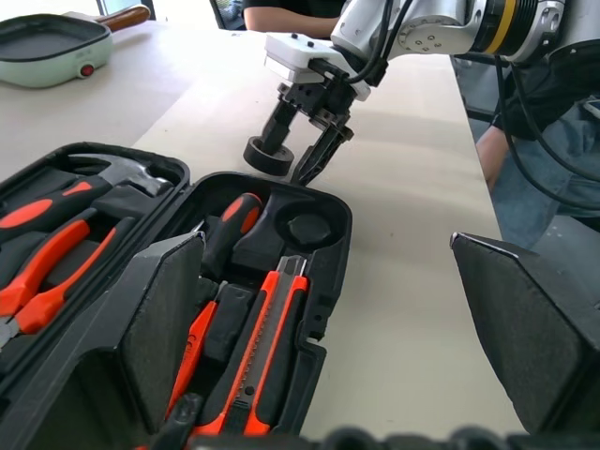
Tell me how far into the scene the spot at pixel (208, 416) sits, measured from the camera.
18.4 cm
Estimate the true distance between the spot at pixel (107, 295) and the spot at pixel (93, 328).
0.8 cm
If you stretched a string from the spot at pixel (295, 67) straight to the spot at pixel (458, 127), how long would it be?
28.3 cm
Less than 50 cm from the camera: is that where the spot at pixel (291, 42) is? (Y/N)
Y
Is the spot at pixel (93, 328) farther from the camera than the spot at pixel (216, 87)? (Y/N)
N
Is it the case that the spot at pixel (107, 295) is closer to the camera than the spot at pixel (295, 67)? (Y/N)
Y
